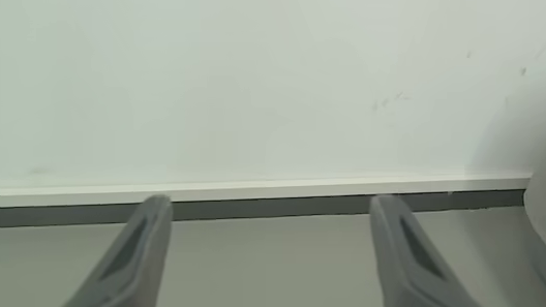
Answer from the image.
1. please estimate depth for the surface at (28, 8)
57.4 cm
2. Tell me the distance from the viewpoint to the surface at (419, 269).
8.8 cm
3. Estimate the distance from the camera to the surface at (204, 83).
65.6 cm
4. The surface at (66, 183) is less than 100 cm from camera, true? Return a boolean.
True
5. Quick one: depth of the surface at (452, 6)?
64.9 cm
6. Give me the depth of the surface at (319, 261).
72.9 cm
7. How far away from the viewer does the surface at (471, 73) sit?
70.6 cm
